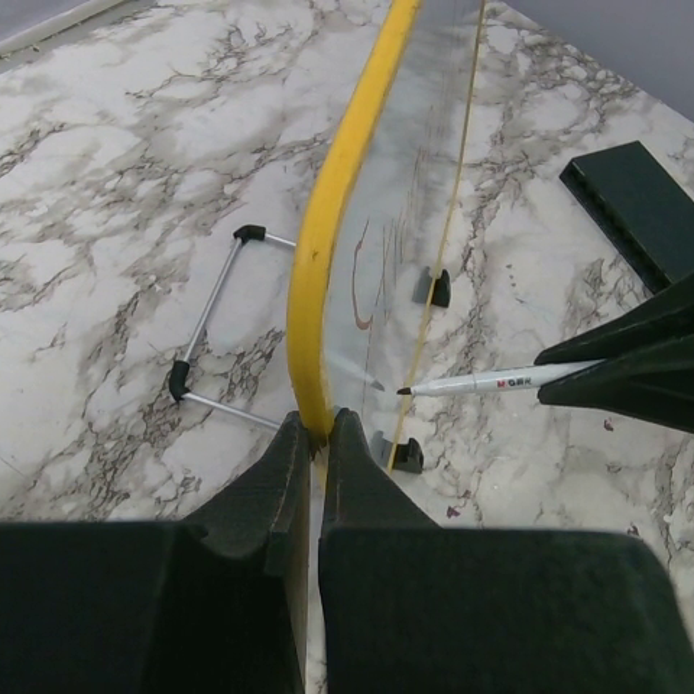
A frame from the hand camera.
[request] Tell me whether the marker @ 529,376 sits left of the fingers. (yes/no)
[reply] no
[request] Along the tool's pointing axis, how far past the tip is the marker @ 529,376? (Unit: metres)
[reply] 0.074m
